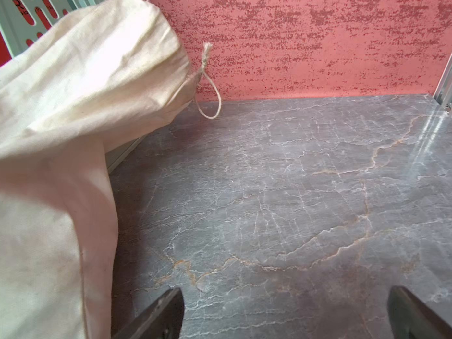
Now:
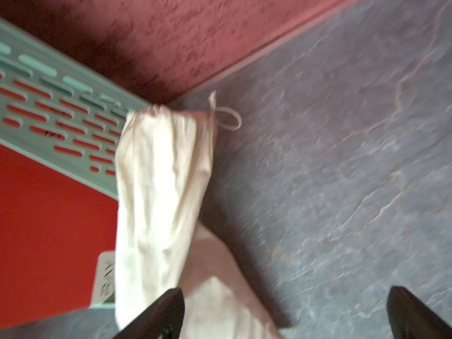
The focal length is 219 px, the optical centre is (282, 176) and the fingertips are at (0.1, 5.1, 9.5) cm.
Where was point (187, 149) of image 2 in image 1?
[153, 56]
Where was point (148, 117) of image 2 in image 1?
out of view
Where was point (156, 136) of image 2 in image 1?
[130, 17]
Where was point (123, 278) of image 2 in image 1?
out of view
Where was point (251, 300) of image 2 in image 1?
[101, 298]
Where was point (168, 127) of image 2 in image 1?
[149, 19]
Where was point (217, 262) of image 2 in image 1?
[89, 211]
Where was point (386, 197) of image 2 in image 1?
[348, 237]
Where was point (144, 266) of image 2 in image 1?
out of view
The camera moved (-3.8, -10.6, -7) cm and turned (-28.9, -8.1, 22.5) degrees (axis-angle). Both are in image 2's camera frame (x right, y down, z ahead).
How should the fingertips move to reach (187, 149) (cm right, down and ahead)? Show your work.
In image 1: (153, 56)
Lens distortion: small
Without the rotation = (153, 56) rotated by (28.9, 8.1, -22.5) degrees = (74, -38)
Disparity in y = -38 − 149 = -187 px
Pixels from centre = -38 − 176 = -214 px
Depth = (focal length × move down − pixels from centre × move ahead) / disparity = (219 × (-10.6) − (-214) × (-7)) / (-187) = (-2321.4 − 1498) / (-187) = -3819.4 / (-187) = 20.4 cm
Right of the camera = (x − centre x) × depth / focal length = (187 − 282) × 20.4 / 219 = -8.8 cm
Down from the camera = (y − centre y) × depth / focal length = (149 − 176) × 20.4 / 219 = -2.5 cm
Offset = (right, down, depth) − fingertips = (-8.8, -2.5, 20.4) − (0.1, 5.1, 9.5) = (-8.9, -7.6, 10.9) cm
Between the fingers? no
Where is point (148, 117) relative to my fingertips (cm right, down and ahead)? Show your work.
In image 1: out of view, so can't triangulate
Depth by eye ≈ 18.7 cm
Right of the camera ≈ -11.5 cm
Down from the camera ≈ -4.7 cm
Offset = (right, down, depth) − fingertips = (-11.5, -4.7, 18.7) − (0.1, 5.1, 9.5) = (-11.6, -9.8, 9.2) cm
Between the fingers? no
